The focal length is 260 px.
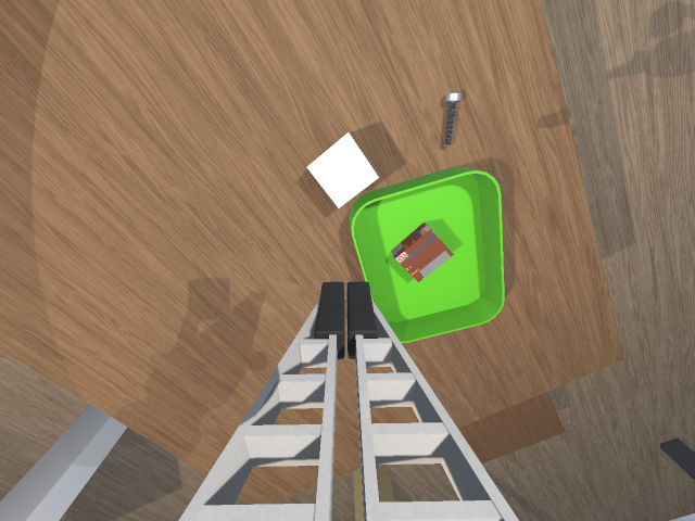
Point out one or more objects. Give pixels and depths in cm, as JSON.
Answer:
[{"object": "bin", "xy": [463, 231], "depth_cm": 39.2}, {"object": "bolt", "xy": [451, 114], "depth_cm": 31.8}, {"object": "box", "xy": [421, 252], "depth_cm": 36.7}, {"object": "block", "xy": [343, 170], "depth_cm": 29.6}]

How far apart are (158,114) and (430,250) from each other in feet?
1.269

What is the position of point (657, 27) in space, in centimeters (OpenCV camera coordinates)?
(113.8, -85.5, 95.6)

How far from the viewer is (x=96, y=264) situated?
0.393 m

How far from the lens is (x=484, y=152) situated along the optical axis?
350 millimetres

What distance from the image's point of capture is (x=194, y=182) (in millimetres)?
351

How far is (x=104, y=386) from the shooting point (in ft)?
1.628

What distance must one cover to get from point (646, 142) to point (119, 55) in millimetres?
1773

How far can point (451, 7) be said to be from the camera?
0.939ft

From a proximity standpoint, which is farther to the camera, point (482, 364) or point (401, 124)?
point (482, 364)

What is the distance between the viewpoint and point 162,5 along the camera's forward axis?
0.906 feet

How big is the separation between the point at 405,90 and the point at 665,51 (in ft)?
4.729

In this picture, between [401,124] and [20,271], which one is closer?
[401,124]

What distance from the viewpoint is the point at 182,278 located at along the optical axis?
40.9cm

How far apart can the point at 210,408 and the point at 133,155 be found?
0.480 meters

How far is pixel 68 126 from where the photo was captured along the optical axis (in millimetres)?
318

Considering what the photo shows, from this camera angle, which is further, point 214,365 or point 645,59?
point 645,59

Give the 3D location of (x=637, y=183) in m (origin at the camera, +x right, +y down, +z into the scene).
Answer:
(1.331, -0.351, 1.193)
